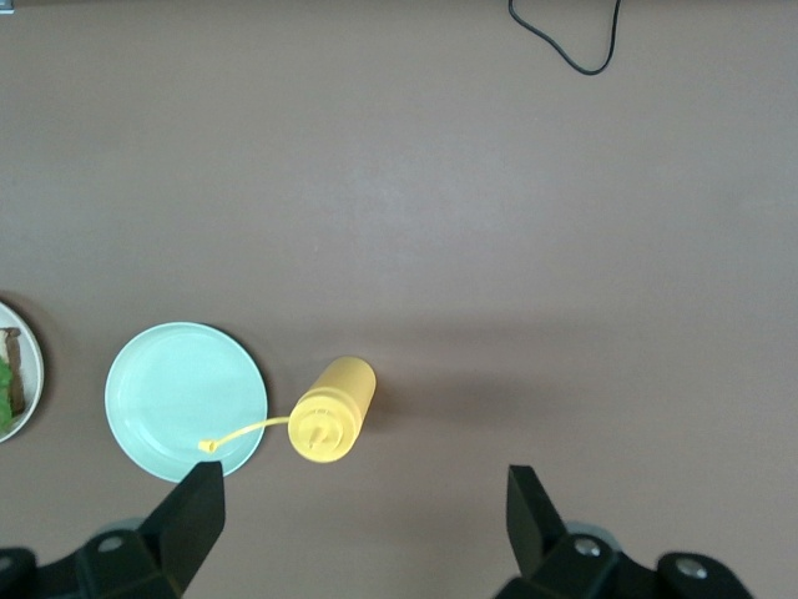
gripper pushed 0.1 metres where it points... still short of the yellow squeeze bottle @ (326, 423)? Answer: Yes
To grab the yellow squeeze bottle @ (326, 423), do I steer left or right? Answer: Hmm, left.
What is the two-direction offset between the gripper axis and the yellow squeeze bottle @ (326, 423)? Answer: The gripper should go 0.053 metres left and 0.075 metres down.
